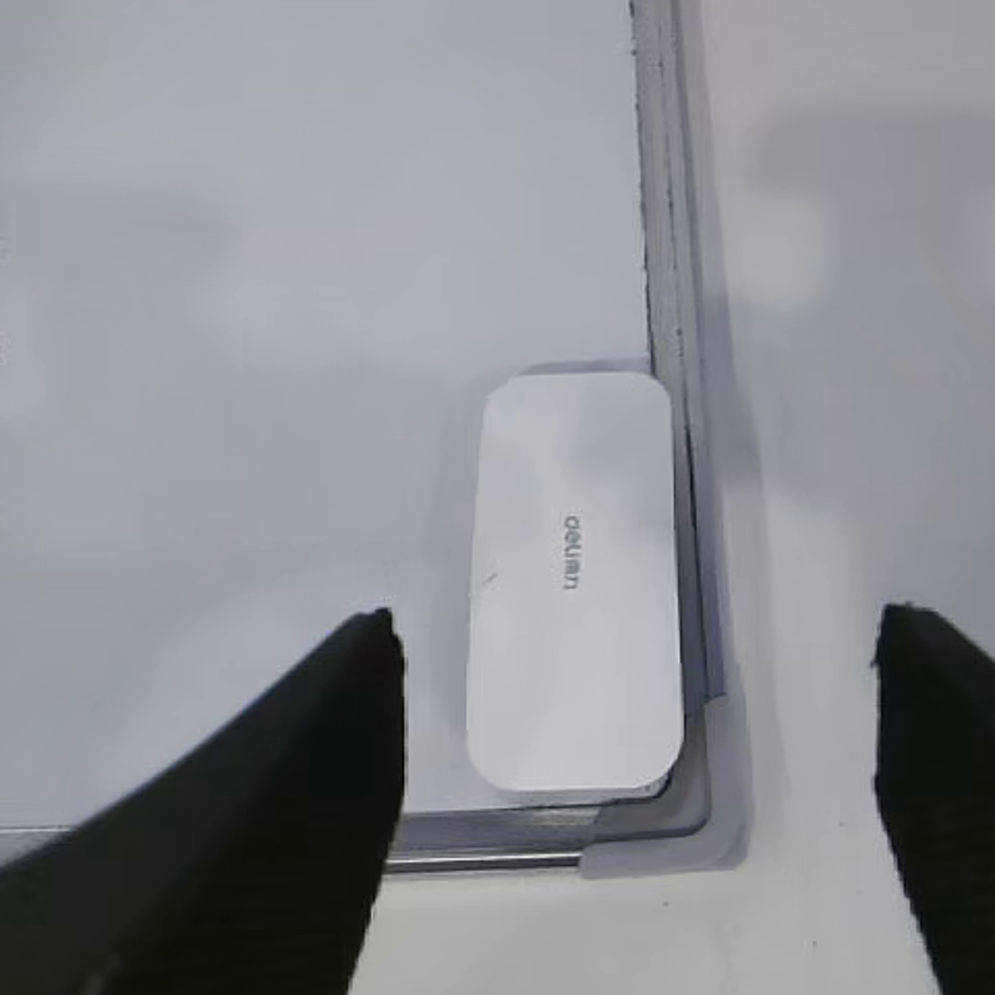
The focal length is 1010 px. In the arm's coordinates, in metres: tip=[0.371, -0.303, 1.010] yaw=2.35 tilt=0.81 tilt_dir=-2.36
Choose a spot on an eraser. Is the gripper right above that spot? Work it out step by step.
Eraser: pixel (569, 614)
Going straight down, the gripper lands at: (631, 787)
Gap right in the picture ≈ -0.017 m
Gap up in the picture ≈ 0.048 m
Picture right, in the arm's axes = (cos(yaw), sin(yaw)) = (cos(2.35), sin(2.35)) = (-0.703, 0.711)
Picture up, in the arm's axes = (-sin(yaw), cos(yaw)) = (-0.711, -0.703)
Move = gap right * picture right + gap up * picture up = -0.017 * (-0.703, 0.711) + 0.048 * (-0.711, -0.703) = (-0.022, -0.046) m
New position = tip + move = (0.371, -0.303) + (-0.022, -0.046) = (0.349, -0.349) m
Length of the move = sqrt((-0.022)^2 + (-0.046)^2) = 0.051 m
Lined up (within 0.02 m)? 0.051 >= 0.02, so no
